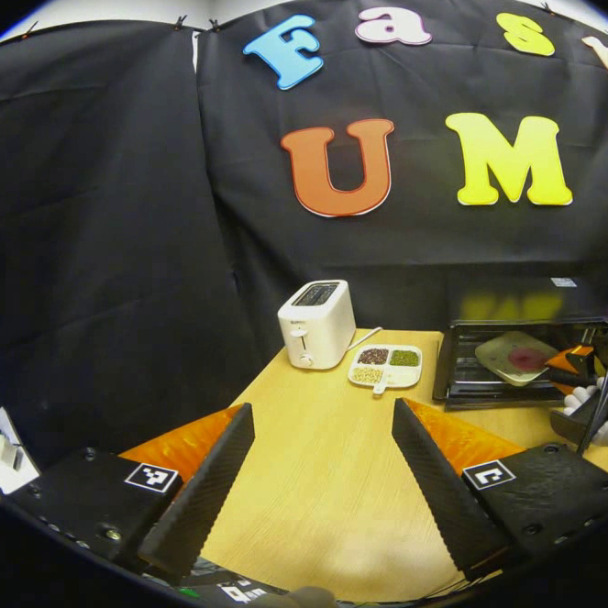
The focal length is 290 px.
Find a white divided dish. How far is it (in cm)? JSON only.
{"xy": [387, 366], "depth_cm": 57.5}
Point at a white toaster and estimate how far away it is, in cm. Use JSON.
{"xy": [316, 325], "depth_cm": 57.1}
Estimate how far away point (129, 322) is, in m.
0.621
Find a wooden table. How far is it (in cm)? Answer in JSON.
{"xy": [319, 469], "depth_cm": 36.0}
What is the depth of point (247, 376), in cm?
93.4
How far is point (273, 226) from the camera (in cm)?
79.5
